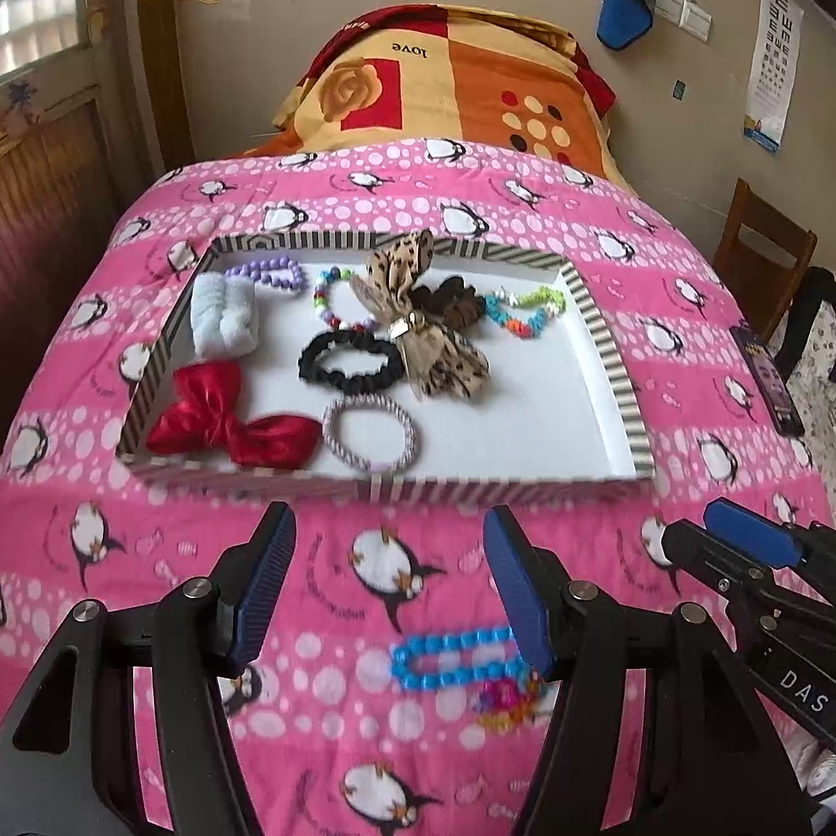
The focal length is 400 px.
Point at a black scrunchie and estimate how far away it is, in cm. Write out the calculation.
Pixel: (362, 340)
Endpoints: (299, 360), (404, 364)
Size in pixels = √((404 - 299)² + (364 - 360)²) = 105 px
True size ≈ 7.2 cm
Depth = focal length · true size / size in pixels = 400 · 7.2 / 105 = 27.4 cm
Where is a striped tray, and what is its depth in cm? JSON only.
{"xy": [549, 440], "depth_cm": 25.8}
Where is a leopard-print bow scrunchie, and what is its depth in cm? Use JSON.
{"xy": [441, 361], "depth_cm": 26.0}
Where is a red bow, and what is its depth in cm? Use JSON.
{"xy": [200, 422], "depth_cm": 22.6}
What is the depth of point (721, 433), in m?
0.275
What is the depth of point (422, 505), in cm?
23.0
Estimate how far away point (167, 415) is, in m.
0.224
